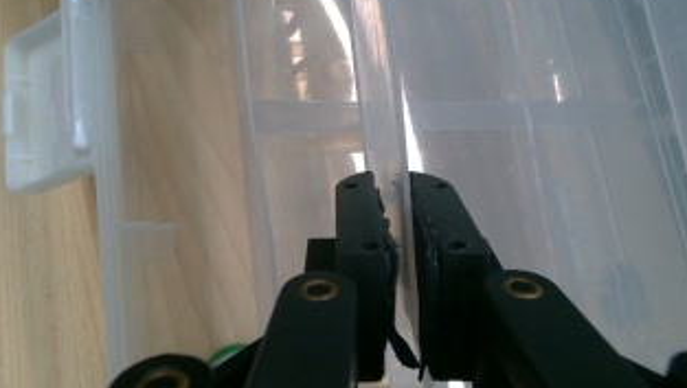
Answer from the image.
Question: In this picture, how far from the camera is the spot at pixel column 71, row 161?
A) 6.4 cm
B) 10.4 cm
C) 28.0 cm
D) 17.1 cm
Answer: D)

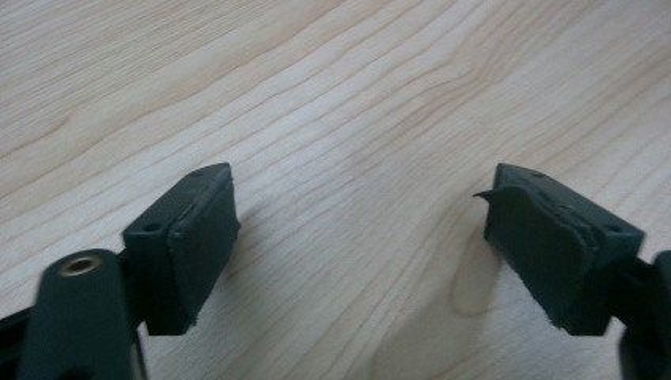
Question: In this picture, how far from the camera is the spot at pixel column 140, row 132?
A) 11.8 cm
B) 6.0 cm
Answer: A)

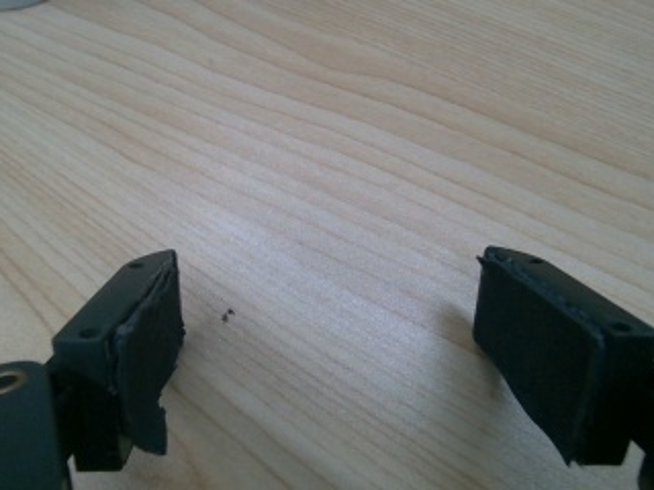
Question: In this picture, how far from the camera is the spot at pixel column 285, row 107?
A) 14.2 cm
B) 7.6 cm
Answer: A)

